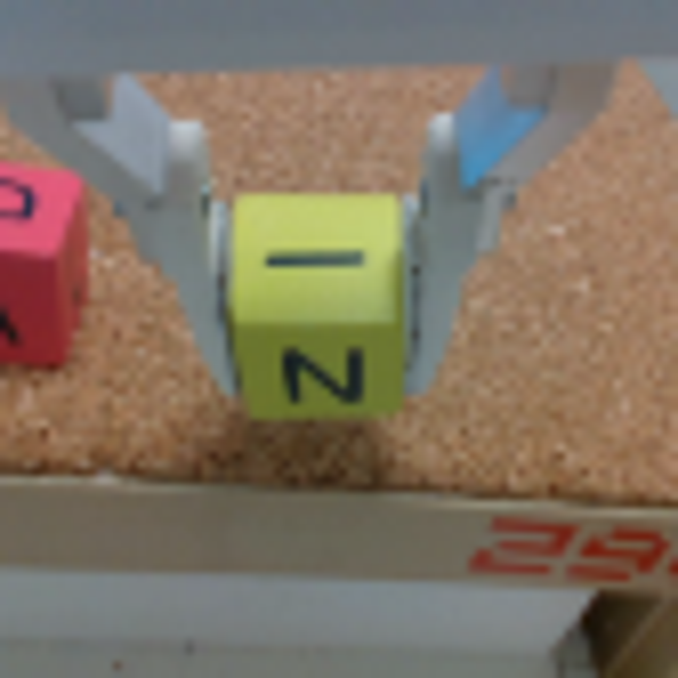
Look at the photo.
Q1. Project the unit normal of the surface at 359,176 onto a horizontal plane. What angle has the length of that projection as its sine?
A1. 0 degrees.

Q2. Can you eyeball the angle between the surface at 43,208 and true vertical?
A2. 87 degrees.

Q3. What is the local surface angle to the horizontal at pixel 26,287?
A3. 87 degrees.

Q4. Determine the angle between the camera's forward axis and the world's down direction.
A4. 47 degrees.

